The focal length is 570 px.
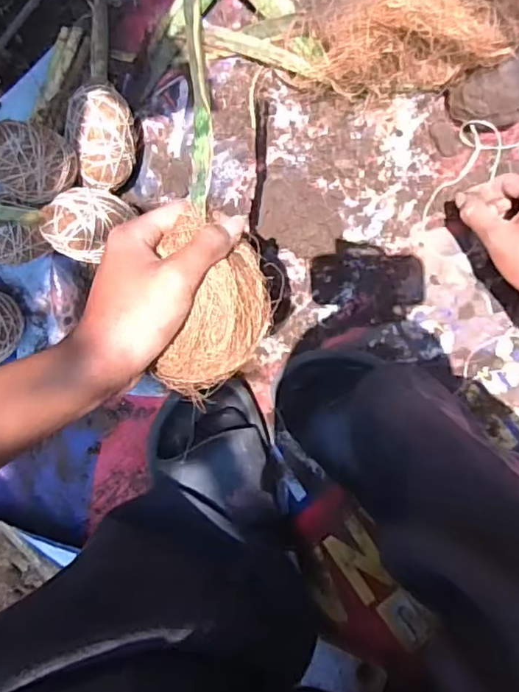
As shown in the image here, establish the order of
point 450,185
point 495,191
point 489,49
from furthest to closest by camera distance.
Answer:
point 450,185 > point 495,191 > point 489,49

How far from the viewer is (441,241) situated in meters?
0.55

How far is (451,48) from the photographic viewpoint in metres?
0.44

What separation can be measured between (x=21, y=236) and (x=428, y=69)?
1.286 ft

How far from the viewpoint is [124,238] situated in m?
0.32

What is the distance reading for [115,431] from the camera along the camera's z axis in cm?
58.3

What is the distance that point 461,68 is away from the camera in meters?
0.47

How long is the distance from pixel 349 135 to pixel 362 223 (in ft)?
0.29

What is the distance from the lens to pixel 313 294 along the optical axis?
0.56 metres

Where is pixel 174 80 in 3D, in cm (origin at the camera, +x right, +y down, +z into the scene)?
(-8.5, -27.0, 54.1)

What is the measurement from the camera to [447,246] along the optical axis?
0.55m

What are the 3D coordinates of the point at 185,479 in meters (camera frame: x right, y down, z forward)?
(-0.068, 0.114, 0.525)

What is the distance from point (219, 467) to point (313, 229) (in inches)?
8.81

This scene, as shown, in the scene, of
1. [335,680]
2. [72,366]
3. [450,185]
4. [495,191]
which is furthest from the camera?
[335,680]

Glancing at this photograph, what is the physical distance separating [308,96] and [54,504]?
0.49 meters

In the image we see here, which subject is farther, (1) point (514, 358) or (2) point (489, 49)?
(1) point (514, 358)

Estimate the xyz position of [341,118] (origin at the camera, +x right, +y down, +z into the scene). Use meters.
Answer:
(0.080, -0.224, 0.545)

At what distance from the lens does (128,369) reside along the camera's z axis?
301 millimetres

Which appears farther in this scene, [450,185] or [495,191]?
[450,185]

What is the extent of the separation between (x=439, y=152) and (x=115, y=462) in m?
0.44

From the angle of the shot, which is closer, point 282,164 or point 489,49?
point 489,49

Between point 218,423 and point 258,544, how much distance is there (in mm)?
106

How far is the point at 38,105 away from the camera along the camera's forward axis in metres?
0.52
